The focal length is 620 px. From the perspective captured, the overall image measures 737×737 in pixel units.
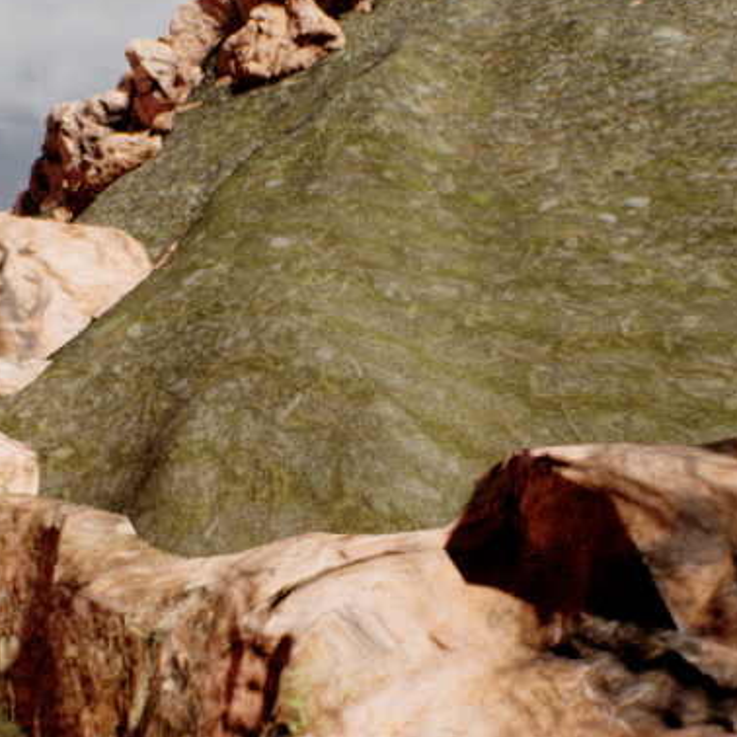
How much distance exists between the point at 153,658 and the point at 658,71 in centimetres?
3731

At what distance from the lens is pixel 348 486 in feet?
48.8

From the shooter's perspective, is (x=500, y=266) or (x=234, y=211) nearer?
(x=500, y=266)

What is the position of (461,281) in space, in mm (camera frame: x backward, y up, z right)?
(-24225, 3236, 3400)

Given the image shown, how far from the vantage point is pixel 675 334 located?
62.9 feet

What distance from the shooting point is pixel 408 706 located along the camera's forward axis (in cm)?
934

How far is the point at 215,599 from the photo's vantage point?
39.7 feet

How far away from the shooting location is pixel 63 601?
497 inches

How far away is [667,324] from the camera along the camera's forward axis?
1969 centimetres

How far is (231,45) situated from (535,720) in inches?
2856

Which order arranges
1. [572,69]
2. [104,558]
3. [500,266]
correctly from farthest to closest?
[572,69], [500,266], [104,558]

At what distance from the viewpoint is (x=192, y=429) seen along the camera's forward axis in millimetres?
17155

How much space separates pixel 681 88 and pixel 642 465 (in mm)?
28972

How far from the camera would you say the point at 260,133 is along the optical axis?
55844 mm

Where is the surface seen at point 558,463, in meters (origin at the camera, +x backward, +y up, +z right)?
(-11.56, -1.73, 3.37)

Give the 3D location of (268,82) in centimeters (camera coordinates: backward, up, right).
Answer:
(-6383, 2884, -1043)

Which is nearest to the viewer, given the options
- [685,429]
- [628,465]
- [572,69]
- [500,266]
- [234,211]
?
[628,465]

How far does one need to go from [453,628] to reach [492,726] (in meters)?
2.25

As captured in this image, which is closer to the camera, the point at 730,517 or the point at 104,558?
the point at 730,517

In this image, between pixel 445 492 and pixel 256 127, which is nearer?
pixel 445 492

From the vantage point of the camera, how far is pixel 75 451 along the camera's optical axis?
19700 mm

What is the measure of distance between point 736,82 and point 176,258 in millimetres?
27981

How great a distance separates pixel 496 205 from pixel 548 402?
47.0 feet
